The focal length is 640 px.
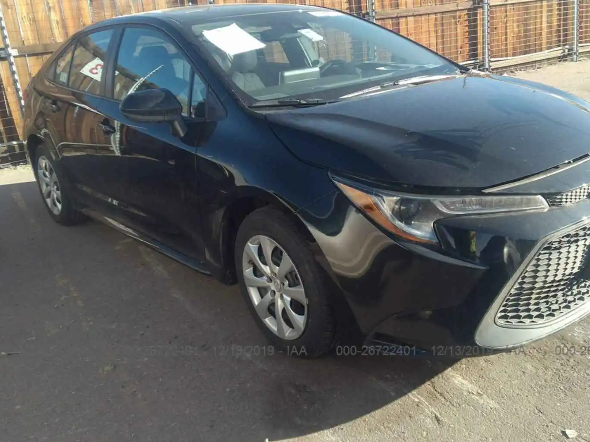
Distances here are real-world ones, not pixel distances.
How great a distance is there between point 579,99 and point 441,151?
130cm

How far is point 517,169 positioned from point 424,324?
724 mm

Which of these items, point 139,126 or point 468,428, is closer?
point 468,428

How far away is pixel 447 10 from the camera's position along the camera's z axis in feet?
36.4

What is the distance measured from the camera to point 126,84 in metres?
4.04

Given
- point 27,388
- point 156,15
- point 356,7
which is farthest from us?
point 356,7

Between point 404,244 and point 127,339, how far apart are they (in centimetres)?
186

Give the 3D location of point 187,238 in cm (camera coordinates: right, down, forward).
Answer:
(-59, 10, 359)

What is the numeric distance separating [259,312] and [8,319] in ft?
5.77

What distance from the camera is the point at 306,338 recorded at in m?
2.96

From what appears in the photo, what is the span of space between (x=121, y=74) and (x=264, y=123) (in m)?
1.53

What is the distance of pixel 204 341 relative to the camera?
3.51m

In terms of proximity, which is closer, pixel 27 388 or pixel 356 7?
pixel 27 388

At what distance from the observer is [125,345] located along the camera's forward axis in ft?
11.7

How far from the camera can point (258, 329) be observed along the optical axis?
11.6 feet

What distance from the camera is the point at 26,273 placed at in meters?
4.73

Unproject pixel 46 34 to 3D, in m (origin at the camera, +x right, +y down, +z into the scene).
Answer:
(-3.02, -2.27, 7.90)

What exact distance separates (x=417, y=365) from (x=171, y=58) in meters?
2.16

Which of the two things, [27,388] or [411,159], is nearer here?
[411,159]

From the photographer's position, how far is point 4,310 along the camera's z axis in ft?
13.7

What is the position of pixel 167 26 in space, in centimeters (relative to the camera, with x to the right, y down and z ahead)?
(-74, -114, 376)

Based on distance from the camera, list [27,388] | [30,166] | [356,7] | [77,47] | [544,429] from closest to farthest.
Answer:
[544,429]
[27,388]
[77,47]
[30,166]
[356,7]

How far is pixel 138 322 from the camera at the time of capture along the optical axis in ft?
12.5
